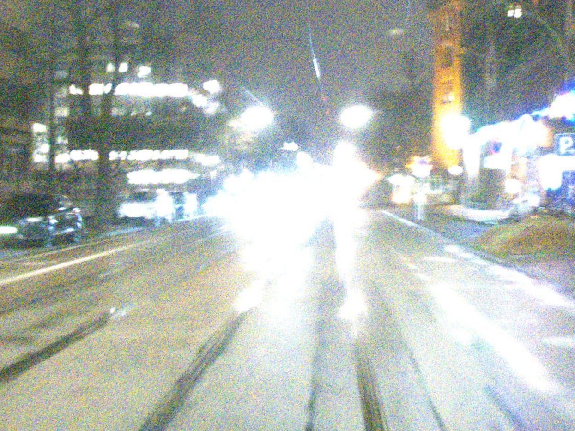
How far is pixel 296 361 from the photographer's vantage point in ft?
23.7

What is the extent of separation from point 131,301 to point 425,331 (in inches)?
178

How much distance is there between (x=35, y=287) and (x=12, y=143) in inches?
1695

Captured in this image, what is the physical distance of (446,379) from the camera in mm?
6533

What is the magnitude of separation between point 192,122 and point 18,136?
13.8 meters

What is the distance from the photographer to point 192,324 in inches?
362

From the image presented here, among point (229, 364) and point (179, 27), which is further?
point (179, 27)

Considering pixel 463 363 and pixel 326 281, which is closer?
pixel 463 363

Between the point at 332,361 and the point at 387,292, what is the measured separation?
502 cm

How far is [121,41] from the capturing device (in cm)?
3063

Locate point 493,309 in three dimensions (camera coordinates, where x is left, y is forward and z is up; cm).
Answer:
(-288, 1026, -126)

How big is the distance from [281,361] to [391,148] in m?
33.5

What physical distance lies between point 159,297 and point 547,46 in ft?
46.7

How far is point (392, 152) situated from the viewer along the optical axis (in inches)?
1574

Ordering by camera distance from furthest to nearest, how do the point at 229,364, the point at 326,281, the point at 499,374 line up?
1. the point at 326,281
2. the point at 229,364
3. the point at 499,374

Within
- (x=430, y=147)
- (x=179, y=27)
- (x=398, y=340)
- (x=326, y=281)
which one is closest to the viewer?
(x=398, y=340)

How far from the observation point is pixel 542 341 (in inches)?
318

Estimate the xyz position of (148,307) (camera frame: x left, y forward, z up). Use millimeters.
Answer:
(1917, 10615, -1208)

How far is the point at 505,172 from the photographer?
22.0 m

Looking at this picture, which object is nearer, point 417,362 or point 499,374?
point 499,374

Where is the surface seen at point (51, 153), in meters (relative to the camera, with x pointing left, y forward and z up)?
(11.81, 38.57, 2.96)

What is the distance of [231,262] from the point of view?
1745 cm

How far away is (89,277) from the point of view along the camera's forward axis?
14.4 metres
